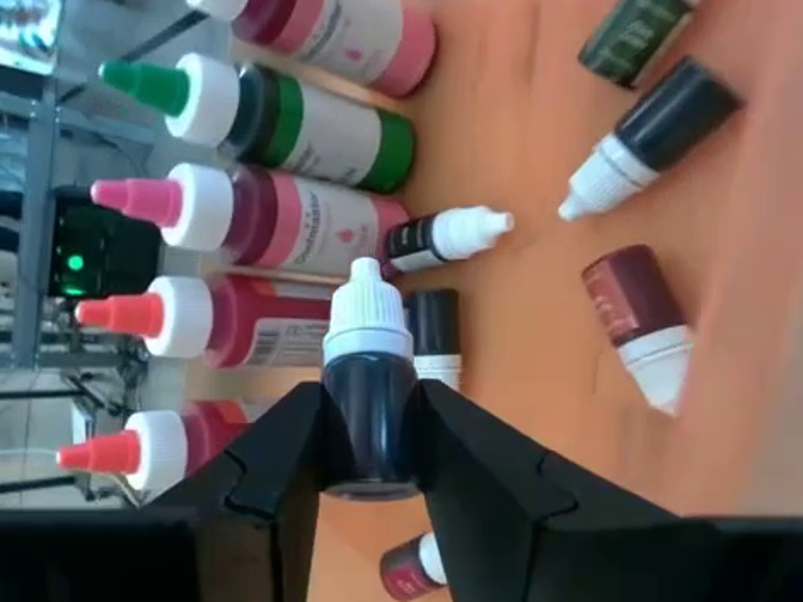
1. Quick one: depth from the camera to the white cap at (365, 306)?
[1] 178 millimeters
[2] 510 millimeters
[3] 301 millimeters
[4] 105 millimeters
4
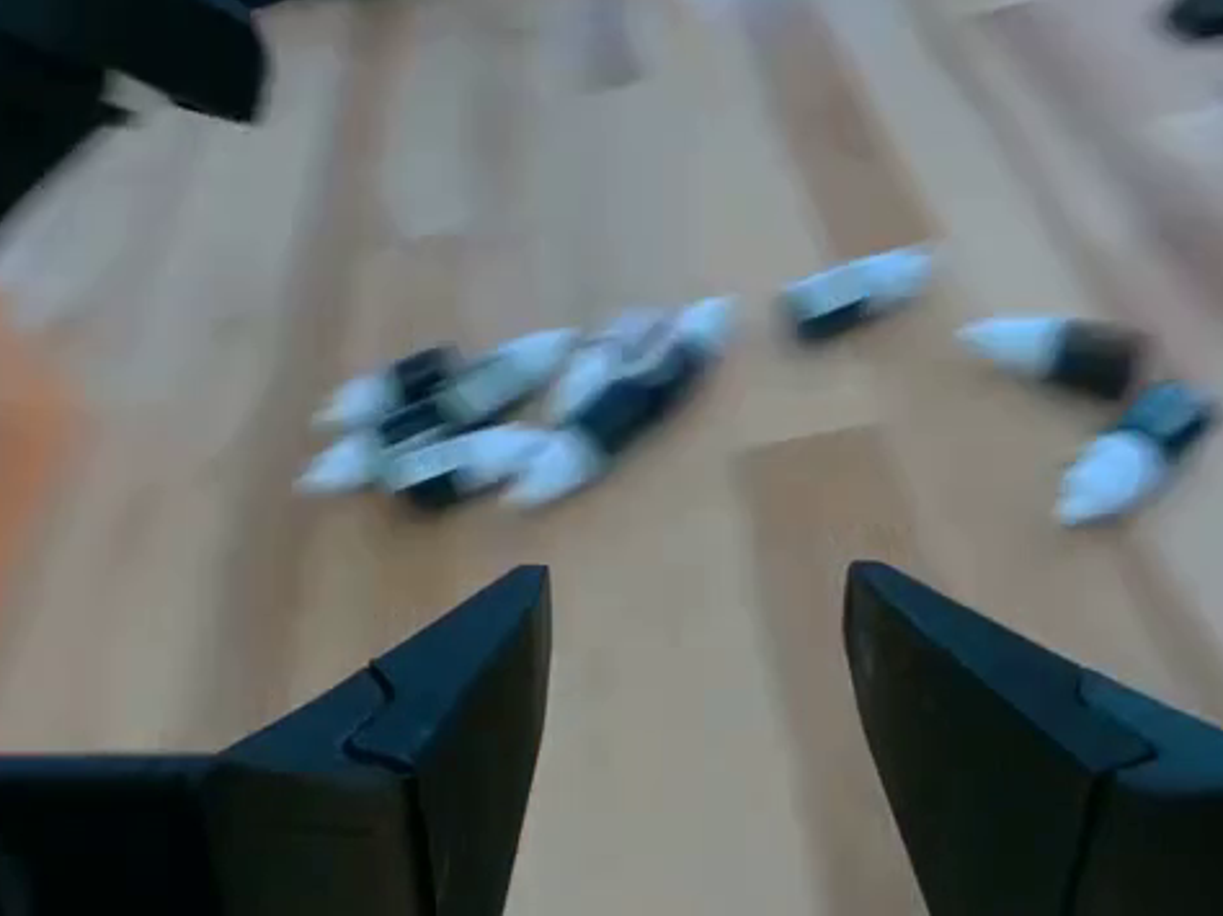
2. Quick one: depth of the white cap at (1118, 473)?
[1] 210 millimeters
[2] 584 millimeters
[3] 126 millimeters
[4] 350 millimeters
1
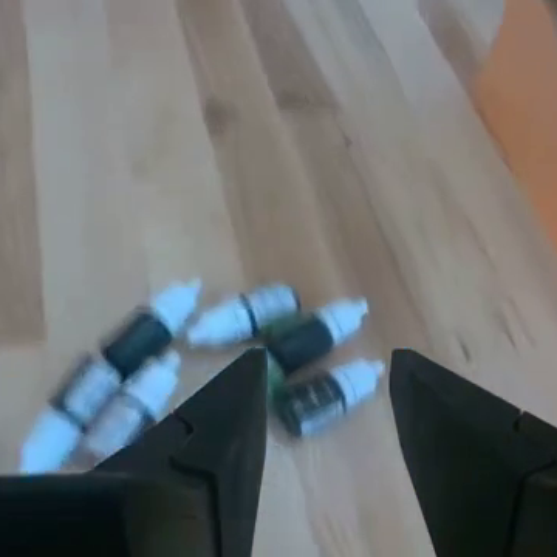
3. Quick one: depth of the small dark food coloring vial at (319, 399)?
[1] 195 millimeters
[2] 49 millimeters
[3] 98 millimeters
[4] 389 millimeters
1
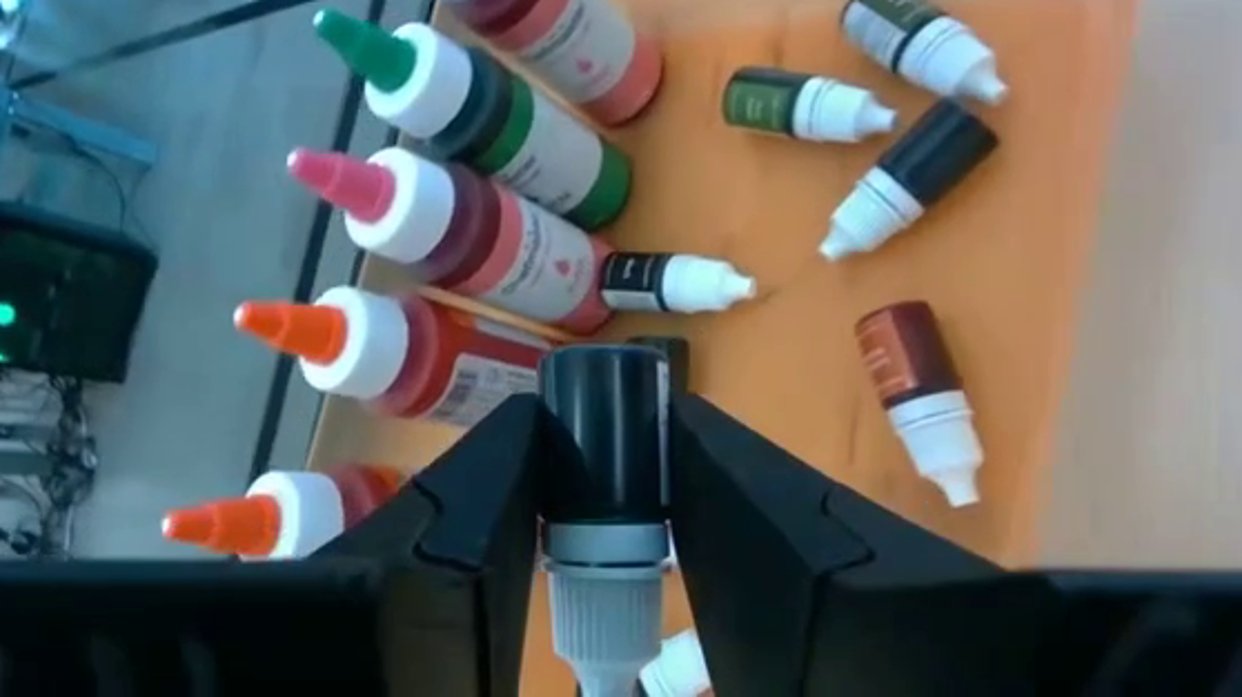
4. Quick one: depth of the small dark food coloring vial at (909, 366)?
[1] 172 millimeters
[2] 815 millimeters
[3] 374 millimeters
1
